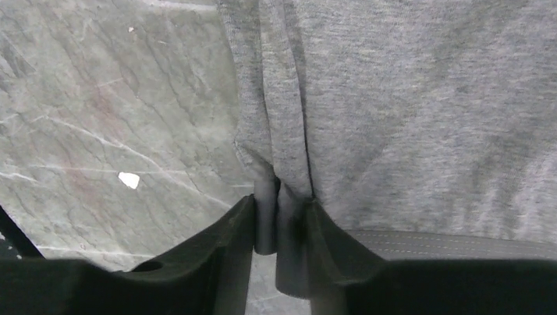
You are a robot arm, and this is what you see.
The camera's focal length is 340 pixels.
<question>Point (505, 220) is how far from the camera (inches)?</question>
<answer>5.8 inches</answer>
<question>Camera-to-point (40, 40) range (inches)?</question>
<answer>5.5 inches</answer>
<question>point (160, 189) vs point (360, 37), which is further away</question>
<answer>Point (160, 189)</answer>
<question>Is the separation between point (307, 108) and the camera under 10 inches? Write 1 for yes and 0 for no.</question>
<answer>1</answer>
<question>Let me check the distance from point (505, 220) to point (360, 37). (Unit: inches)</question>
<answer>4.1 inches</answer>
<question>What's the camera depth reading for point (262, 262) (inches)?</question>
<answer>7.2 inches</answer>
